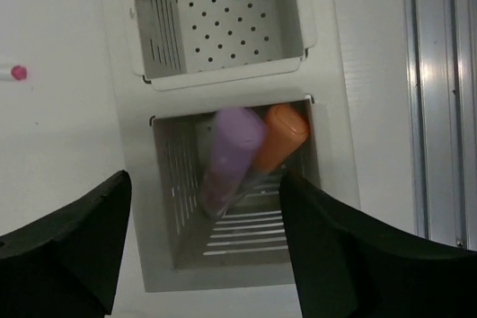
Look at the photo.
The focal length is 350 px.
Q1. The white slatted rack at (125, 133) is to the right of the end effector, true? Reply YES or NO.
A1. NO

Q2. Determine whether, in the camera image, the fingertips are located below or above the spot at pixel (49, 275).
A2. above

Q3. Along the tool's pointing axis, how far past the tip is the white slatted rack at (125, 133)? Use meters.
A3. 0.028 meters

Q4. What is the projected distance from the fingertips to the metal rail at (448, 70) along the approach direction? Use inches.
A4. 5.3 inches

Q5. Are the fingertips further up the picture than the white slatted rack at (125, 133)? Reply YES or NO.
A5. NO

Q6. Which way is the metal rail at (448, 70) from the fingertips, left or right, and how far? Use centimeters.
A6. 19.2 centimeters right

